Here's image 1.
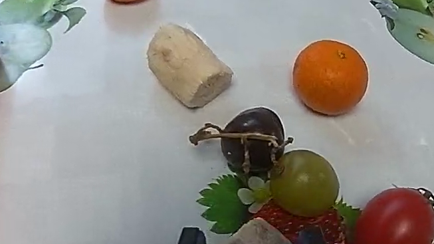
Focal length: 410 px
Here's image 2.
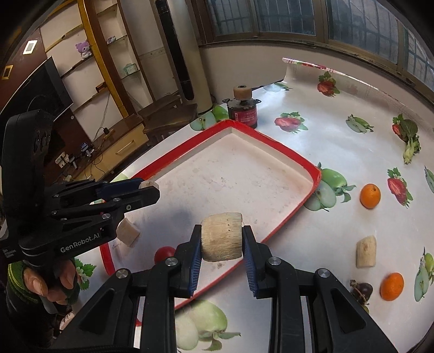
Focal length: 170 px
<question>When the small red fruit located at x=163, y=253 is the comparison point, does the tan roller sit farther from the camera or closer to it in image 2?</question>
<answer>closer</answer>
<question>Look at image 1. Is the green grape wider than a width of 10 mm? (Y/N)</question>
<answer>Y</answer>
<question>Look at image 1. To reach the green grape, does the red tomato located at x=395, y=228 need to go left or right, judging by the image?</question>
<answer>left</answer>
